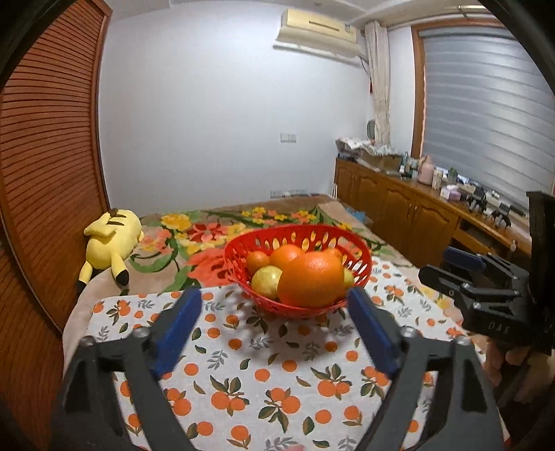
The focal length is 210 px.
<question>Imagine arms parked at each side of the frame. Which arm, right or left, would need to stretch more to reach the yellow plush toy?</question>
<answer>right</answer>
<question>If you sort the yellow plush toy and the big orange @ x=311, y=282 by x ascending, which is at index 0, the big orange @ x=311, y=282 or the yellow plush toy?</question>
<answer>the yellow plush toy</answer>
<question>With +z pointing forward from the camera, does the pale yellow-green fruit @ x=264, y=281 have the lesser z coordinate compared with the yellow plush toy?</question>
<answer>yes</answer>
